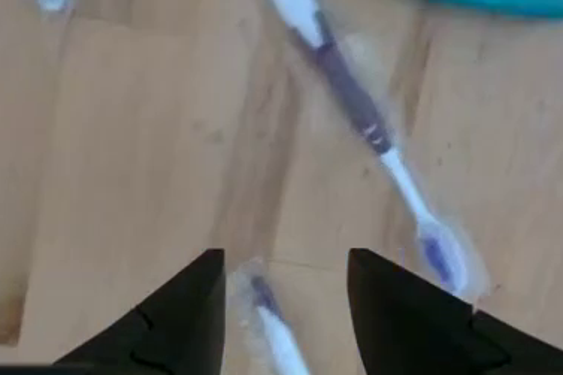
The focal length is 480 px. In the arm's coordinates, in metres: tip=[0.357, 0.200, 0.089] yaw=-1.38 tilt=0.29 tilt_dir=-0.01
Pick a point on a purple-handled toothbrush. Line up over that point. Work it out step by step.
Purple-handled toothbrush: pixel (444, 248)
Going straight down, the gripper lands at: (253, 215)
Gap right in the picture ≈ 0.082 m
Gap up in the picture ≈ -0.016 m
Picture right, in the arm's axes = (cos(yaw), sin(yaw)) = (cos(-1.38), sin(-1.38)) = (0.190, -0.982)
Picture up, in the arm's axes = (-sin(yaw), cos(yaw)) = (0.982, 0.190)
Move = gap right × picture right + gap up × picture up = 0.082 × (0.190, -0.982) + (-0.016) × (0.982, 0.190) = (0.000, -0.084) m
Goal = tip + move = (0.357, 0.200) + (0.000, -0.084) = (0.357, 0.116) m
Distance to move = √(0.000² + (-0.084)²) = 0.084 m
Lined up before the move (within 0.02 m)? 0.084 ≥ 0.02, so no
